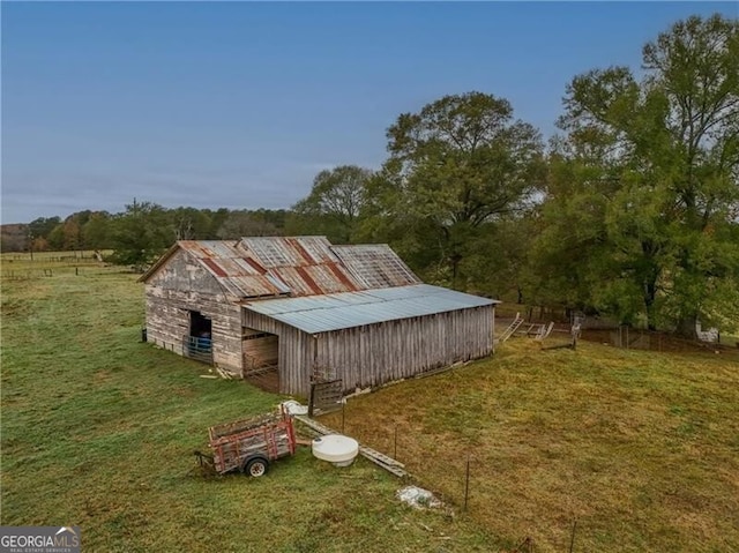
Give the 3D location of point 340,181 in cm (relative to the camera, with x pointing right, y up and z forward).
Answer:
(-297, 955, 4809)

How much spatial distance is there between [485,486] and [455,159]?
22.5 meters

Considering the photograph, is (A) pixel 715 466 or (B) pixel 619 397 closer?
(A) pixel 715 466

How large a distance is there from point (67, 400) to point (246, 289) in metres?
6.34

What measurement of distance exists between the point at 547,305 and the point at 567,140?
32.5ft

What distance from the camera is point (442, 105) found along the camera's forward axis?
28.9 m

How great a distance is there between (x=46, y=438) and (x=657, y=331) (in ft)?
86.4

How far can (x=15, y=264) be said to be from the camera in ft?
191

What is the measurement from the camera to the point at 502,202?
2867 cm

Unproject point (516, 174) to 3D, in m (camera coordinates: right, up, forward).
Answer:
(8.62, 5.95, 27.91)

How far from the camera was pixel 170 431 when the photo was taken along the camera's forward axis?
12008mm

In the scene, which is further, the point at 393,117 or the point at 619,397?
the point at 393,117

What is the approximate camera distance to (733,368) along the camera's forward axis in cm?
1916

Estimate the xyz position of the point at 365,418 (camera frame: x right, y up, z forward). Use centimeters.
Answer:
(-11, -385, 1291)

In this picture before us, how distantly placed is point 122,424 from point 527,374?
1310 centimetres

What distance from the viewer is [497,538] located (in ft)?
24.2

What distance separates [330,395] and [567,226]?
673 inches

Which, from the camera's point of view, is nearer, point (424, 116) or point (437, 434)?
point (437, 434)

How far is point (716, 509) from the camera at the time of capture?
8602mm

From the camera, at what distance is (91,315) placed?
94.8ft

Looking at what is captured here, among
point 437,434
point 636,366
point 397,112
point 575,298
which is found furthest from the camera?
point 397,112

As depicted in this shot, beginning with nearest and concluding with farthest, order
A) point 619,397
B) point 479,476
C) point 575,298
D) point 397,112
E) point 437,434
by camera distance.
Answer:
point 479,476 < point 437,434 < point 619,397 < point 575,298 < point 397,112

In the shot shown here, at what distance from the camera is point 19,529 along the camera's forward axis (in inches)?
321
